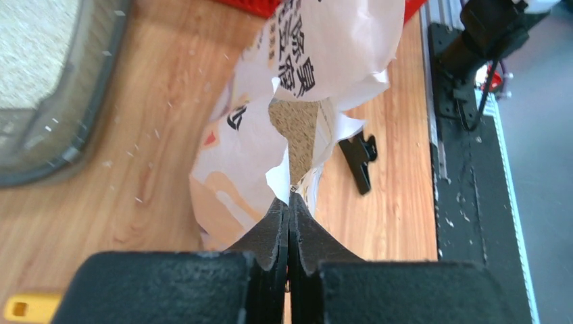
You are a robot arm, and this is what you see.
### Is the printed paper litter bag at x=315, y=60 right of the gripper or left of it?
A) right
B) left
A

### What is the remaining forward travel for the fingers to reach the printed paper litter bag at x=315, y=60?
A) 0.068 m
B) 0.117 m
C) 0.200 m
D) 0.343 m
A

